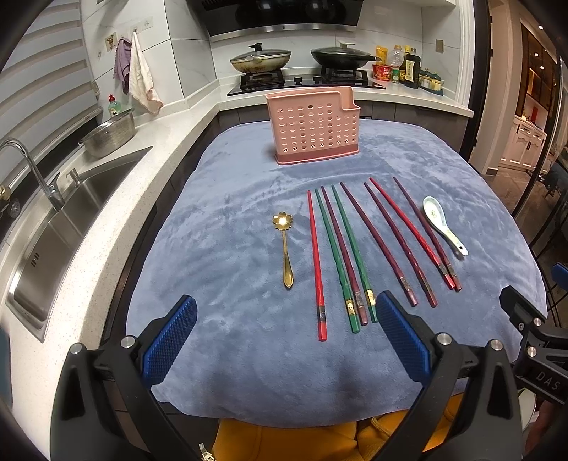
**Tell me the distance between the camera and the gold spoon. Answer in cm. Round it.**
It's roughly 29cm from the lens.

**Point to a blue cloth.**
(x=248, y=355)

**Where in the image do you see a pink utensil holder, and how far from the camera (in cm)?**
(x=314, y=126), 39cm

